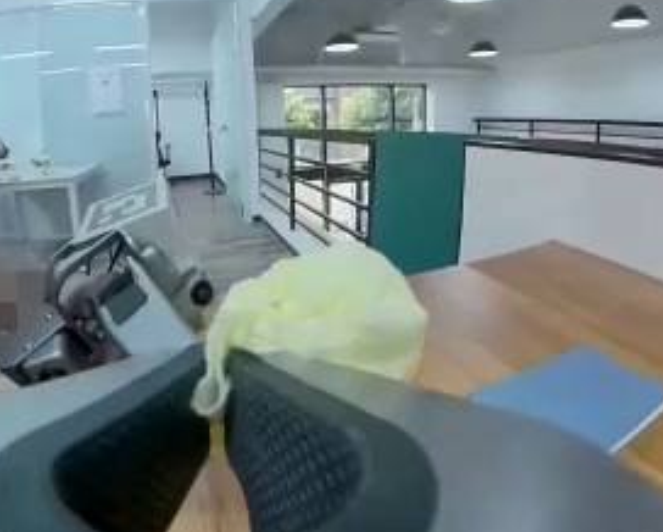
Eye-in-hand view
- Give me the depth of point (x=106, y=142).
(1) 3.0 meters
(2) 5.6 meters
- (1)
- Give the depth of point (x=215, y=477) relative to the camera.
(1) 0.7 meters
(2) 0.3 meters
(3) 1.6 meters
(4) 0.2 meters
- (2)
- Tell me which of the cloth seen at (x=310, y=311) and point (x=174, y=79) is more distant from the lens.
(1) the cloth seen at (x=310, y=311)
(2) point (x=174, y=79)
- (2)
- Point (x=237, y=316) — depth? Roughly is fine.
- 0.1 meters.
